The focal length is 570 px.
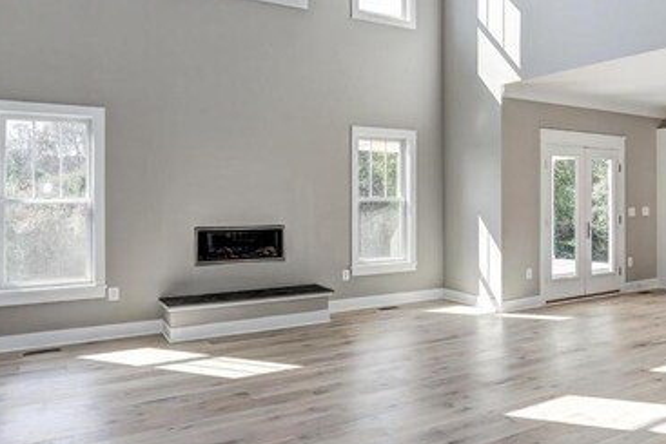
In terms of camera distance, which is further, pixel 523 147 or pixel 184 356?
pixel 523 147

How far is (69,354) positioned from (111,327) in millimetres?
523

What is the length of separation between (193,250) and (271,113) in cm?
166

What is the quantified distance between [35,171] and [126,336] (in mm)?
1688

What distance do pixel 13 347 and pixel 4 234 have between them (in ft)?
3.16

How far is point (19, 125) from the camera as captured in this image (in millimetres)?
5406

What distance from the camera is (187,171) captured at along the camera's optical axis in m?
5.95

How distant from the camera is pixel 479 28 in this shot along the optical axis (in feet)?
21.6

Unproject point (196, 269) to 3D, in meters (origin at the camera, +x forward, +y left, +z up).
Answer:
(6.06, 1.33, -0.46)

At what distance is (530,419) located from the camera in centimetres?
328

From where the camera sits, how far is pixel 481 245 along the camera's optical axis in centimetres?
668

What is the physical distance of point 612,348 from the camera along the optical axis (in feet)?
15.4

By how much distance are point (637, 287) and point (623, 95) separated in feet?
8.99

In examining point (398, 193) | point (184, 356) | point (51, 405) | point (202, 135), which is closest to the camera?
point (51, 405)

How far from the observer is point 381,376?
168 inches

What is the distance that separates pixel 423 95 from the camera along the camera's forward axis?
23.4ft

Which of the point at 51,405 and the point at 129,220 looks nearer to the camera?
the point at 51,405

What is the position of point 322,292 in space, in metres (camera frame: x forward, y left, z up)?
(6.15, 0.08, -0.74)

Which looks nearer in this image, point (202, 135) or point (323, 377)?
point (323, 377)

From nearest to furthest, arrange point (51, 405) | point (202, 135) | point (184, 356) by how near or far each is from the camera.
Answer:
point (51, 405), point (184, 356), point (202, 135)

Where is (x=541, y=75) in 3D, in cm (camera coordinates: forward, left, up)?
(568, -219, 154)

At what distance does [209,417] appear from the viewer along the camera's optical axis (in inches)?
143

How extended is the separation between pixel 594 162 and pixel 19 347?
6540 millimetres
